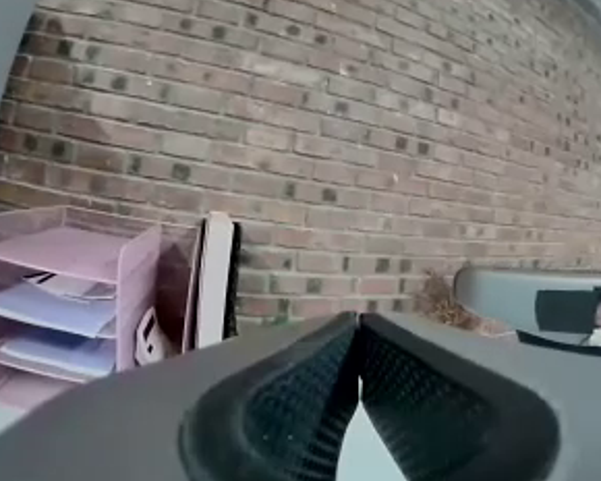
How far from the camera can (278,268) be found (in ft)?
2.576

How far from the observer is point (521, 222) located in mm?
993

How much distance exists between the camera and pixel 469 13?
2.641 feet

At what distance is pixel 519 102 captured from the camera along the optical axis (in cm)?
91.5

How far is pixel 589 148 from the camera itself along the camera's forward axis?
1.082 m

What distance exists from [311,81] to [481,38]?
697 mm

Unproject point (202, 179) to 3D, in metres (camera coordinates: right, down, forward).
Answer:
(-0.228, -0.133, 0.706)

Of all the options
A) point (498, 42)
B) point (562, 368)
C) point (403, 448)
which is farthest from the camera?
point (498, 42)

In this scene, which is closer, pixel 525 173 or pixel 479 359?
pixel 479 359

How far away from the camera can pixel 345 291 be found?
842 millimetres

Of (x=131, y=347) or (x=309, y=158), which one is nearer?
(x=131, y=347)

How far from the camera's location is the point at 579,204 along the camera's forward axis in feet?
3.602

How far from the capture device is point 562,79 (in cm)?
97.8

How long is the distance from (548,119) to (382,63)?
82.3 cm

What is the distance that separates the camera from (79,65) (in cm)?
58.6

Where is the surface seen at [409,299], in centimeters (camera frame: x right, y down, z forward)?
(31.3, 18.3, 90.1)

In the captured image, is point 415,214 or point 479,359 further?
point 415,214

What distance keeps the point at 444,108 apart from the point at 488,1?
555 mm

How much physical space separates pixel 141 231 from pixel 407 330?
711 millimetres

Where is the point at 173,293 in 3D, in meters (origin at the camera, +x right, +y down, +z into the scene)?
(-0.293, 0.128, 0.732)

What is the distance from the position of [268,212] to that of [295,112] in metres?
0.255

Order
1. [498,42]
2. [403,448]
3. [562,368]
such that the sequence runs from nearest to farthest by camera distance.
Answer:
[562,368] → [403,448] → [498,42]

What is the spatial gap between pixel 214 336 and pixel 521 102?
1236 mm
